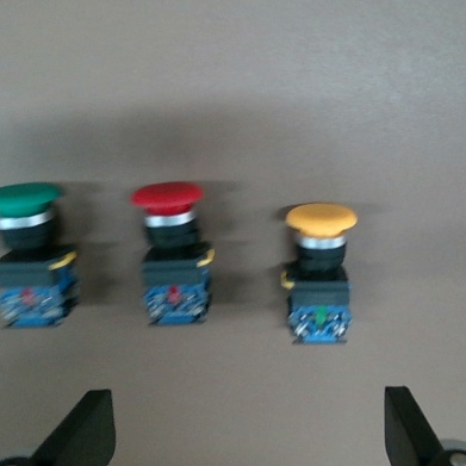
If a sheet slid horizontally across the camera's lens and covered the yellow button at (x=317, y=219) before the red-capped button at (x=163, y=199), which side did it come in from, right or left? right
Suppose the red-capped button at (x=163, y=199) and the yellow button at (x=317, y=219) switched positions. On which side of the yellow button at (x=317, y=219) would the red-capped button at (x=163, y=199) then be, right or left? right
